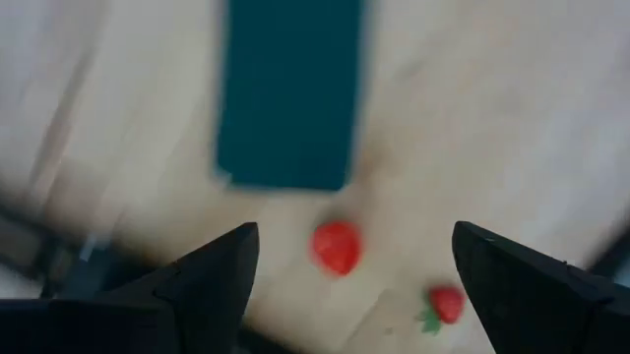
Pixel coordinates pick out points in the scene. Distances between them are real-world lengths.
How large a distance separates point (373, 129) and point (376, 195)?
6.0cm

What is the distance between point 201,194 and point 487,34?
0.28m

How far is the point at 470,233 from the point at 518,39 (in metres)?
0.24

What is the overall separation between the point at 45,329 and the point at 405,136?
268 millimetres

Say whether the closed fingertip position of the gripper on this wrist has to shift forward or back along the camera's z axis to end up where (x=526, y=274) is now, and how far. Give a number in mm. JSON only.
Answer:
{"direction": "back", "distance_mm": 38}

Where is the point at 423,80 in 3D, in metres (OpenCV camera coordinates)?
(0.089, -0.084, 0.266)

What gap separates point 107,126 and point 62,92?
4.7 cm

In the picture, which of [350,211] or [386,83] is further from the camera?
[350,211]

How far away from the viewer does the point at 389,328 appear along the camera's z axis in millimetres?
320

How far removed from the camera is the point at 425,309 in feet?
1.03

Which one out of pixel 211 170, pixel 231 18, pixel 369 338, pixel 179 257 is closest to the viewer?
pixel 179 257

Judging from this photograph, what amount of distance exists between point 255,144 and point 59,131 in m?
0.18

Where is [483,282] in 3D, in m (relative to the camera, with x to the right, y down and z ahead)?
(0.045, 0.028, 0.087)

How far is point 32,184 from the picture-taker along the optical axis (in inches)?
11.78

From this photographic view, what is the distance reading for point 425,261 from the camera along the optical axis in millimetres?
302

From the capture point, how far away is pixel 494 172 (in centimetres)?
28.1

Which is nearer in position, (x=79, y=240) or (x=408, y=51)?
(x=408, y=51)

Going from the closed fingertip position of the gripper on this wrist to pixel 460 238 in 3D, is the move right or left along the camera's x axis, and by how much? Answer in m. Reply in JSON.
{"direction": "right", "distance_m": 0.035}

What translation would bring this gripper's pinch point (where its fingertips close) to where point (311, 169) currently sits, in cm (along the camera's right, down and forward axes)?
(-1.6, -2.8, 16.4)

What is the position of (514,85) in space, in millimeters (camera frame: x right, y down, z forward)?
(164, -80, 264)

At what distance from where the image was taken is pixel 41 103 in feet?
0.92

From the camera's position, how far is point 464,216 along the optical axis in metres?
0.29

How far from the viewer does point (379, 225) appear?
296 mm

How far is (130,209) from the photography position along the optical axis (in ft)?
0.99

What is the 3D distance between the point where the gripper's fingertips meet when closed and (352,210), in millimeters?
186

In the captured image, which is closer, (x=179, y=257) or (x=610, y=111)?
(x=179, y=257)

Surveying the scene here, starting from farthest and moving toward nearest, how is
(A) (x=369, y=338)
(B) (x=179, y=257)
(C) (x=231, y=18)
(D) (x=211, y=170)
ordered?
(A) (x=369, y=338) > (D) (x=211, y=170) > (C) (x=231, y=18) > (B) (x=179, y=257)
